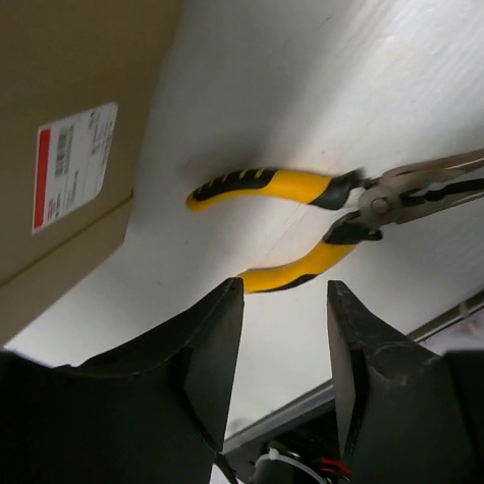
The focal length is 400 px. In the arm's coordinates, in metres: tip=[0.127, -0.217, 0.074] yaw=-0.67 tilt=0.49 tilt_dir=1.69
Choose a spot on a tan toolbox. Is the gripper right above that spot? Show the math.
Tan toolbox: at (61, 55)
Going straight down, the gripper lands at: (330, 219)
Offset right in the image ≈ -0.065 m
Offset up in the image ≈ 0.079 m
Image right, in the arm's axes = (cos(yaw), sin(yaw)) = (cos(-0.67), sin(-0.67)) = (0.784, -0.621)
Image up, in the arm's axes = (-sin(yaw), cos(yaw)) = (0.621, 0.784)
Move = offset right * image right + offset up * image up = -0.065 * (0.784, -0.621) + 0.079 * (0.621, 0.784) = (-0.002, 0.102) m
Target = tip + move = (0.127, -0.217) + (-0.002, 0.102) = (0.125, -0.115) m
Distance to move = sqrt((-0.002)^2 + 0.102^2) = 0.102 m
Lined up (within 0.02 m)? 0.102 >= 0.02, so no
